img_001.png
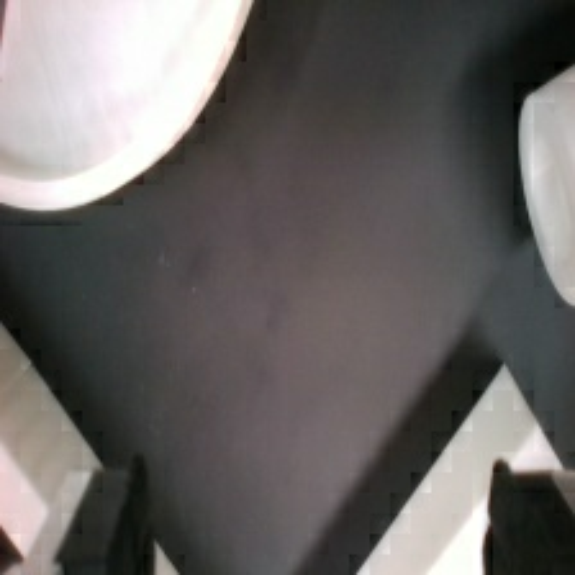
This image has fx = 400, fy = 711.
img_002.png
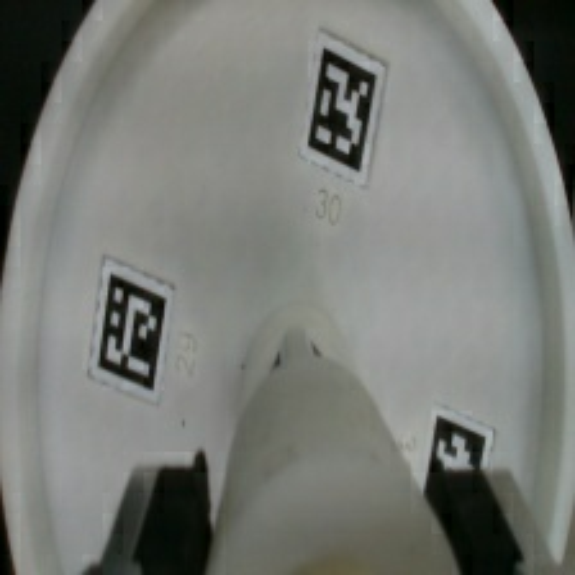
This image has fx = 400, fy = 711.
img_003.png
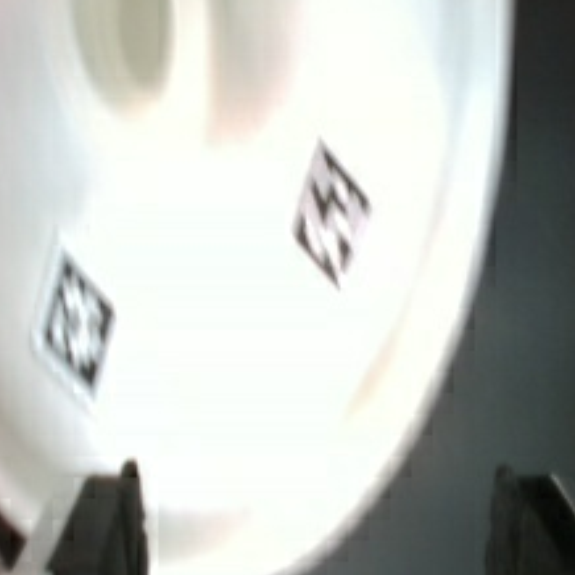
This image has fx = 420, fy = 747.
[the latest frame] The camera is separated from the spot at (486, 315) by 0.14 m.
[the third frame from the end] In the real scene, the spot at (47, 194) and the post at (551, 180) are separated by 0.19 m, point to point.
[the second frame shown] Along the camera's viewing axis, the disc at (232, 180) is 0.15 m out.
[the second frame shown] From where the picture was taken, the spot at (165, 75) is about 0.14 m away.
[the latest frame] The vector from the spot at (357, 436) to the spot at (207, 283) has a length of 0.06 m.
